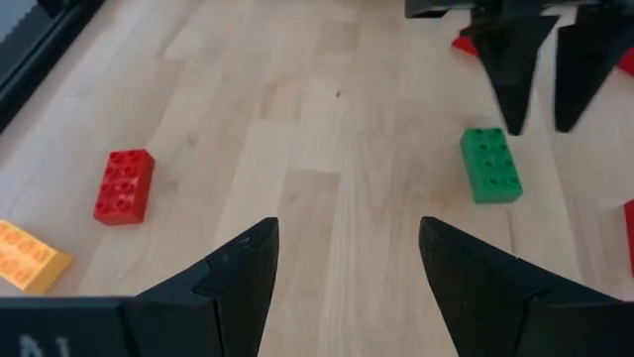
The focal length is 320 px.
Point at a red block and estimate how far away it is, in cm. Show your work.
Location: (122, 201)
Endpoints: (117, 224), (130, 151)
Apparent size = sqrt((130 - 117)**2 + (224 - 151)**2) = 74 px
Real size ~ 6.5 cm
Distance from the camera = focal length * real size / apparent size = 320 * 6.5 / 74 = 28.1 cm
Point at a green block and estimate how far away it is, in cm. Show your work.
Location: (491, 172)
Endpoints: (481, 129), (500, 202)
Apparent size = sqrt((500 - 481)**2 + (202 - 129)**2) = 75 px
Real size ~ 6.5 cm
Distance from the camera = focal length * real size / apparent size = 320 * 6.5 / 75 = 27.7 cm
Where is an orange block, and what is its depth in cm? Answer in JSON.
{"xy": [34, 264], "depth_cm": 24.0}
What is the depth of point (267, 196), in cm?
28.0
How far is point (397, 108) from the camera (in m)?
0.322
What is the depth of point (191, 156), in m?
0.304
